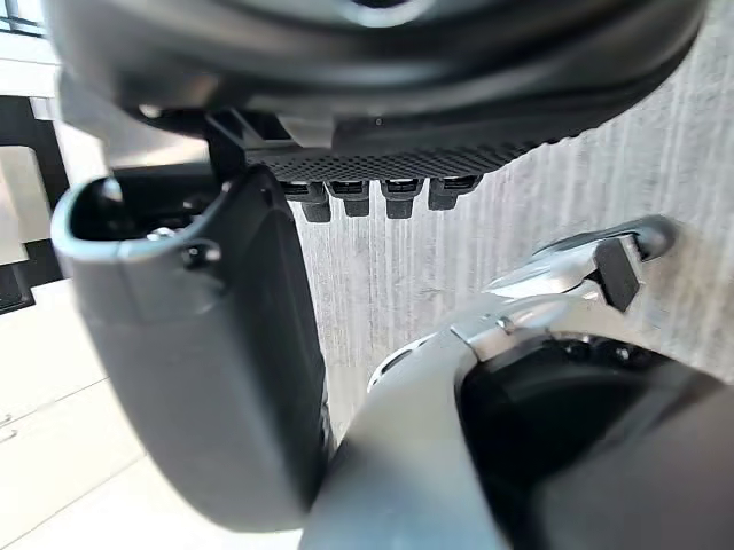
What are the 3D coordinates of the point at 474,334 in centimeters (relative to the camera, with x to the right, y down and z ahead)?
(2.8, 1.6, 9.8)

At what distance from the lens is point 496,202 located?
586 millimetres

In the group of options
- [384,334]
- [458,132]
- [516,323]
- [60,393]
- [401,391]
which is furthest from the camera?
[60,393]

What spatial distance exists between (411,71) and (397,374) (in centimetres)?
6.6

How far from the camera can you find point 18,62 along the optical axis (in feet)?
3.241

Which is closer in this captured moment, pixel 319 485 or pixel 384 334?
pixel 319 485

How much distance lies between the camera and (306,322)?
0.214 feet

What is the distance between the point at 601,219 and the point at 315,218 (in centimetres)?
52.9

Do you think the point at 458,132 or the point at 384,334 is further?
the point at 384,334

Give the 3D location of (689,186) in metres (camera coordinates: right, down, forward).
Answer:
(0.418, -0.120, 0.456)

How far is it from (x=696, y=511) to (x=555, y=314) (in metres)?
0.059

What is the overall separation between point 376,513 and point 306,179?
3.21 inches

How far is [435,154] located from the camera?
0.077 m

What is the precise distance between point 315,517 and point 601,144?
0.589m

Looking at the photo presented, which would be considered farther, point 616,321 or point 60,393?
point 60,393

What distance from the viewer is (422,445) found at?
6.8cm

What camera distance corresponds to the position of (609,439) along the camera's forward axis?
0.266ft

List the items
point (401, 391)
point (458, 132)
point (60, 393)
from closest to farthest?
1. point (458, 132)
2. point (401, 391)
3. point (60, 393)

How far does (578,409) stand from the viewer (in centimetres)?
8.3

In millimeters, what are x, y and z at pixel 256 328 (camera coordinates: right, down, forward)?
(-17, 7, 50)

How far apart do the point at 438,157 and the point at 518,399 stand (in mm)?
63

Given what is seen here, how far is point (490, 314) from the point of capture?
0.109 m

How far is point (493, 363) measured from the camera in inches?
3.74
